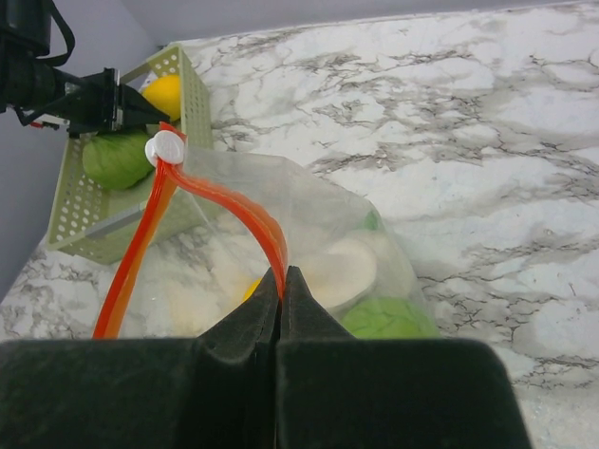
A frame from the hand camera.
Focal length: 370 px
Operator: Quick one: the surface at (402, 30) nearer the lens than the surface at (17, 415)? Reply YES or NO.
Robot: NO
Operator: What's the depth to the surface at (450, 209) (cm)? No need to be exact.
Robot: 36
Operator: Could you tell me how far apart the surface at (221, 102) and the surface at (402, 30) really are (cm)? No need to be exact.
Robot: 29
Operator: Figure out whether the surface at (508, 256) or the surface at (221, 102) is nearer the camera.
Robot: surface at (508, 256)
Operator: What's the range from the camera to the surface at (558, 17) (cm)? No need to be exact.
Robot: 42
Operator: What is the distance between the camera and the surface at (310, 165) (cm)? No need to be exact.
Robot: 46
